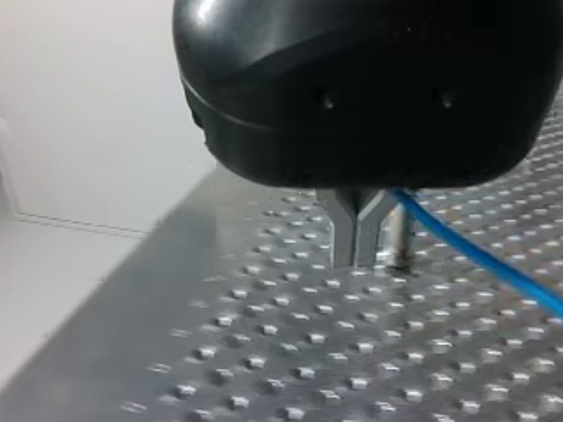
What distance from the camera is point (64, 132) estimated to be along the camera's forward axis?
1.464m

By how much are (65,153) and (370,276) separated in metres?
1.398

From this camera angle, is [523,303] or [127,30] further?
[127,30]

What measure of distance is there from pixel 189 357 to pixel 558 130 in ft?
1.281

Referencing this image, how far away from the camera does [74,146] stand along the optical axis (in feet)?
4.846

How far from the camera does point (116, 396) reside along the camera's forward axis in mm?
193

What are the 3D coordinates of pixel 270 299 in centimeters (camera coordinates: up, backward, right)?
(-4.1, -24.3, -0.5)

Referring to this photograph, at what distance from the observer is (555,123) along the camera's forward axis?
1.544 ft

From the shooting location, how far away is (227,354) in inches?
8.35

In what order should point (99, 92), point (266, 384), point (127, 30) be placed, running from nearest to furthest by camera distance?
point (266, 384), point (127, 30), point (99, 92)

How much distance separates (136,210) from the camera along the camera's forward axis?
4.978 ft

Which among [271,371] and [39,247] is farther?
[39,247]

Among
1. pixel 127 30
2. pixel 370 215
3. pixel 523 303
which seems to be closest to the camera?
pixel 370 215

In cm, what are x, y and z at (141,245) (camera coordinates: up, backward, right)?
(-1.8, -28.2, -7.2)

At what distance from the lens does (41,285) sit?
1366 mm

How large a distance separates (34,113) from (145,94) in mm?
337

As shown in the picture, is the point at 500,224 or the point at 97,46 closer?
the point at 500,224

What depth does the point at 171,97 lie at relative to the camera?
4.365 feet

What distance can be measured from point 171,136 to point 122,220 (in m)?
0.323

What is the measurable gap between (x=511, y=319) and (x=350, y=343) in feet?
0.247

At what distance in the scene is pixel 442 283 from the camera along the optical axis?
0.836 feet

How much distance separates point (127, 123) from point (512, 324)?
1.299 meters

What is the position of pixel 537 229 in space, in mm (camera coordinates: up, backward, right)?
(-11, -302, 148)
